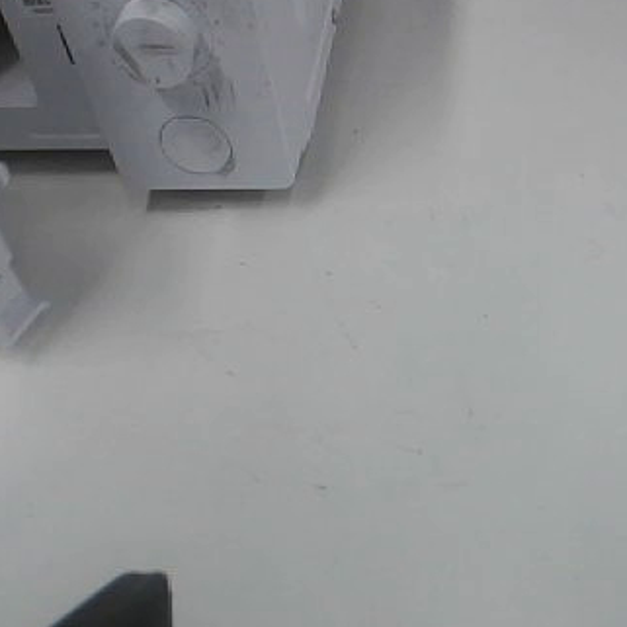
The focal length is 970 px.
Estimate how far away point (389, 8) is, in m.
0.666
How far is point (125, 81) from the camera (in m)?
0.474
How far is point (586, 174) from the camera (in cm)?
54.5
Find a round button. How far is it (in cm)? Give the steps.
Position in the image: (196, 145)
Edges: (161, 145), (231, 145)
Apparent span = 231 − 161 = 70 px
True span ≈ 3.6 cm
Depth = focal length × true span ÷ apparent span = 970 × 3.6 ÷ 70 = 49.9 cm
